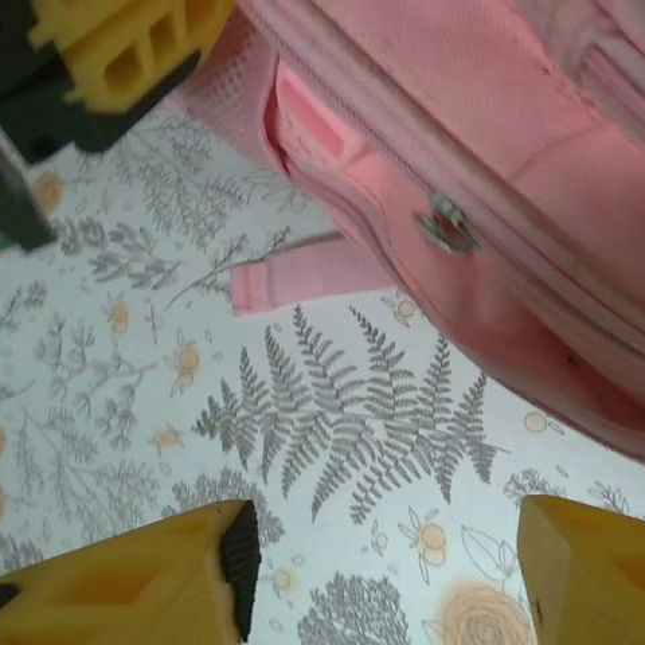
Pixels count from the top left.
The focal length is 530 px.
Suppose two copies of the backpack at [578, 202] slid sideways at the same speed in opposite directions. Which way, left or right, is the one that exits the photo last going?
Left.
If the camera had to dodge the backpack at [578, 202], which way should it dodge, left or right?
Left.
